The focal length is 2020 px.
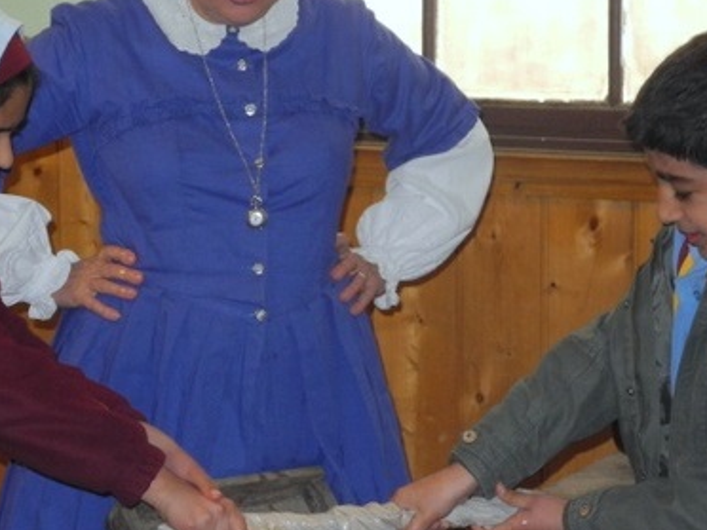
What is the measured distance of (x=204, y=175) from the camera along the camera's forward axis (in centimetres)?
293

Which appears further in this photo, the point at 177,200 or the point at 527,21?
the point at 527,21

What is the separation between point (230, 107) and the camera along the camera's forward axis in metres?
2.96

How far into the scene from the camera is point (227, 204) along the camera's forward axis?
2.94 metres

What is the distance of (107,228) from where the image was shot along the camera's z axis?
305 cm

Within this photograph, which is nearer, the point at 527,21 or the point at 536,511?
the point at 536,511

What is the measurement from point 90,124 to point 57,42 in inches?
5.0

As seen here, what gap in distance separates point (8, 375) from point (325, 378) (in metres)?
0.71

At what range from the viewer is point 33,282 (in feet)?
10.0

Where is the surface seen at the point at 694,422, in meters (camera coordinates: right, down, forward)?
(0.42, 0.19, 2.49)

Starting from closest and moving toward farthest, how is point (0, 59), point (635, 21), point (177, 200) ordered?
point (0, 59), point (177, 200), point (635, 21)

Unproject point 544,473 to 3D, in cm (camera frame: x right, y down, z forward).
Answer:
(36, 39, 379)

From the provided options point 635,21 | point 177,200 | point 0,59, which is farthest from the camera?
point 635,21

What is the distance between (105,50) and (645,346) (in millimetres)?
920

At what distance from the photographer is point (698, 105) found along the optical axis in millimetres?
2409

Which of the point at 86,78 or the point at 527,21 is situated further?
the point at 527,21

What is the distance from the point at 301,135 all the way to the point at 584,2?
2.97ft

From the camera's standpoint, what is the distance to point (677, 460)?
98.5 inches

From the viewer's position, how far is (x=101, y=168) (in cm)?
299

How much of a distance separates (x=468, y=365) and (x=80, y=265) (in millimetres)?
1009

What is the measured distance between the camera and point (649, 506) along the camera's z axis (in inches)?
96.3

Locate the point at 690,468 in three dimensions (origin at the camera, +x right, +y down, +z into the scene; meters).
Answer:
(0.41, 0.25, 2.44)

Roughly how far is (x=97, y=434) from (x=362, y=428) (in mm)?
658
